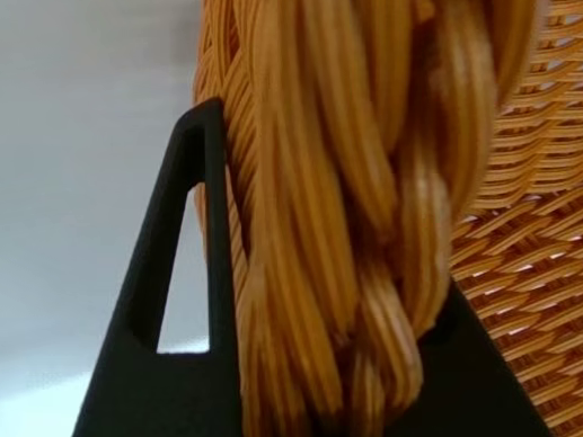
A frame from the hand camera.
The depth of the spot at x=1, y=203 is 18cm.
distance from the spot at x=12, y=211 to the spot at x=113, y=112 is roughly 4cm
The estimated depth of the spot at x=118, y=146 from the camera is 19cm.
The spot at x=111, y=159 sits 19cm from the camera.
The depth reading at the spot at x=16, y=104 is 17cm.
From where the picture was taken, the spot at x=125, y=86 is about 18cm away.
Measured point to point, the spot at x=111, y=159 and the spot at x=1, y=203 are 3cm apart.
